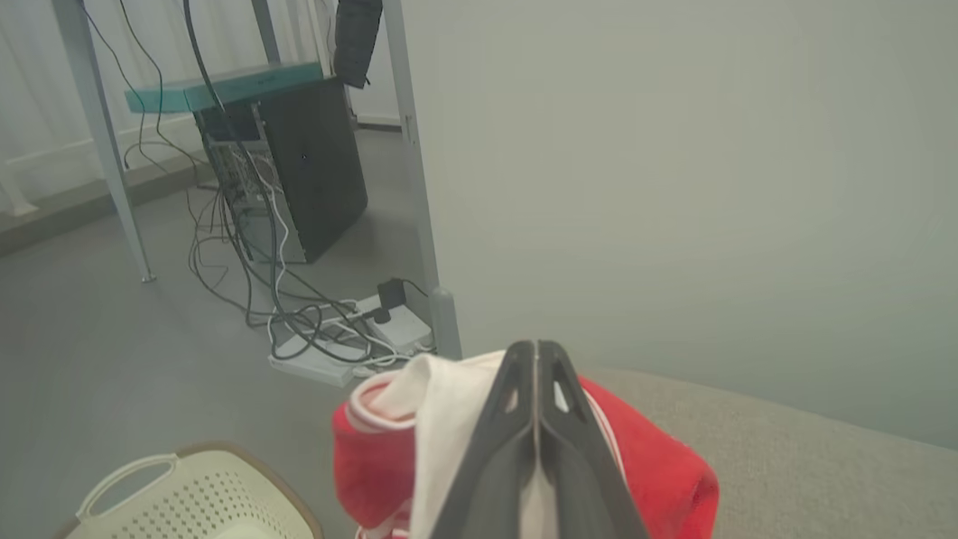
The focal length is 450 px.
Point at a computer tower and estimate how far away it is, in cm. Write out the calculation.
Location: (288, 123)
Opposite edges: (267, 93), (310, 262)
Size in pixels = √((310 - 267)² + (262 - 93)²) = 174 px
Real size ≈ 47.2 cm
Distance from the camera = focal length × real size / size in pixels = 450 × 47.2 / 174 = 122.1 cm
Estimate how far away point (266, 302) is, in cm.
118.8
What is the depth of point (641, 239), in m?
0.568
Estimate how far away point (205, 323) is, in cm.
111.8
